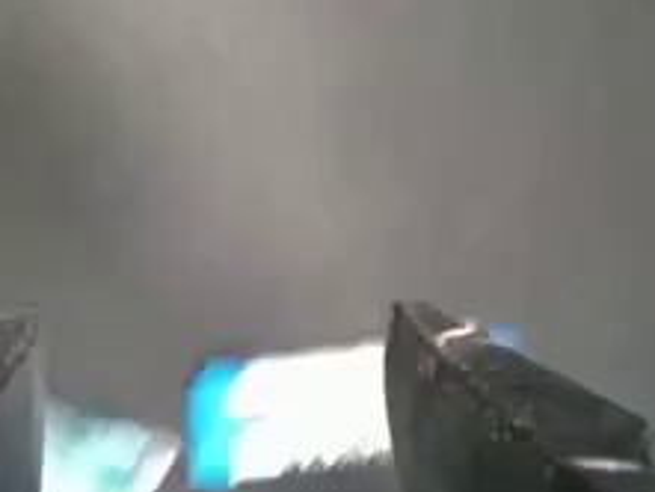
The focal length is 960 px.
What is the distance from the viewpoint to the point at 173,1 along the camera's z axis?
0.262m

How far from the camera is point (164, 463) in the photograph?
28.4cm

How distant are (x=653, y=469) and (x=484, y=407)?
0.018 meters

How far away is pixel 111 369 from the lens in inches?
10.82

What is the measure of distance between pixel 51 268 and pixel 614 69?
0.587ft

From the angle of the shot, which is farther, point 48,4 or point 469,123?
point 469,123

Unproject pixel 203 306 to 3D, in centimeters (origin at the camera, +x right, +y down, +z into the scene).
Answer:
(-3.7, 1.8, 28.1)

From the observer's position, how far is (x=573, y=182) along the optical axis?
31.2 centimetres

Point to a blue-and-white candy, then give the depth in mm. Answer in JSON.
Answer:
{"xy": [297, 413], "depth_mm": 290}

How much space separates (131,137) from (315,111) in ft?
0.177

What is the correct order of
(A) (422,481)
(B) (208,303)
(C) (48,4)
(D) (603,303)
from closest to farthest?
(A) (422,481)
(C) (48,4)
(B) (208,303)
(D) (603,303)

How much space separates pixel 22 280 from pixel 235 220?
0.064m

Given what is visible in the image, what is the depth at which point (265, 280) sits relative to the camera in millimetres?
286

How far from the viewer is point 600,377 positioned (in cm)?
32.8

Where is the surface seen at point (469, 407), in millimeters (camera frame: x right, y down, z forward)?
(12, 14, 92)

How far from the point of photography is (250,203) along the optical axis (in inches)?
11.03

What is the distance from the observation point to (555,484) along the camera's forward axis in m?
0.079

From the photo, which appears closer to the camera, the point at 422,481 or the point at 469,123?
the point at 422,481
